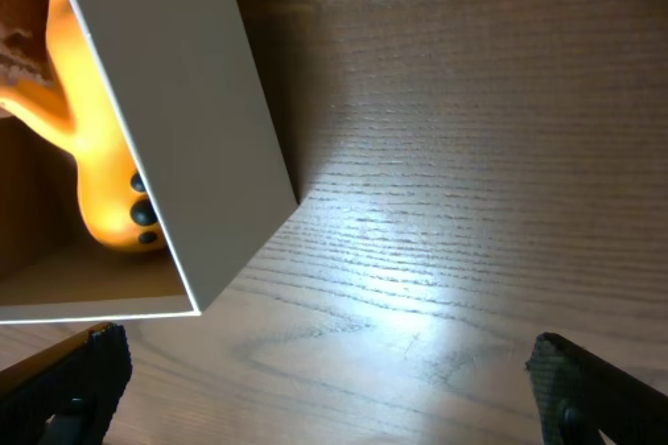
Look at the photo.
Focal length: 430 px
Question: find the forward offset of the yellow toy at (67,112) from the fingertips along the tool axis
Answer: Approx. 11.9 centimeters

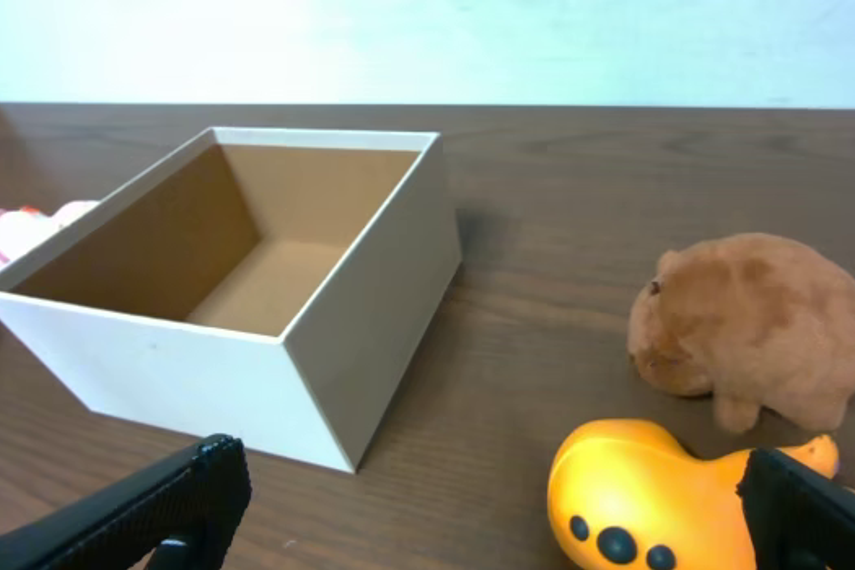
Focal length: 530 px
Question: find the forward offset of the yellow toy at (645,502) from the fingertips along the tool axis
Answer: Approx. 6.6 centimeters

